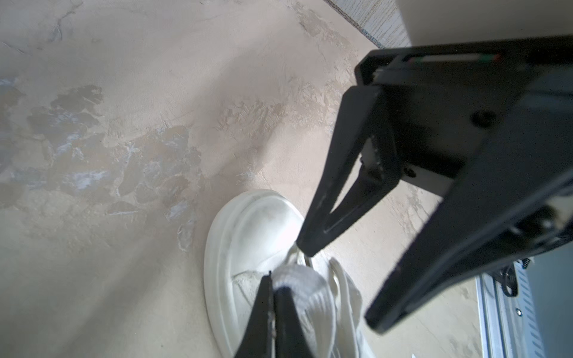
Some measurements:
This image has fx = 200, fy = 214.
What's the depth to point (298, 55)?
Somewhere near 33.5 centimeters.
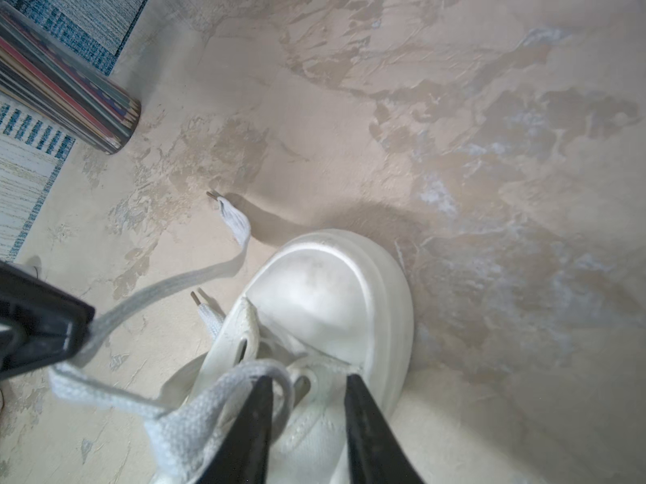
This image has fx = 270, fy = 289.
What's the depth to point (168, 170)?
Somewhere near 28.6 centimeters.
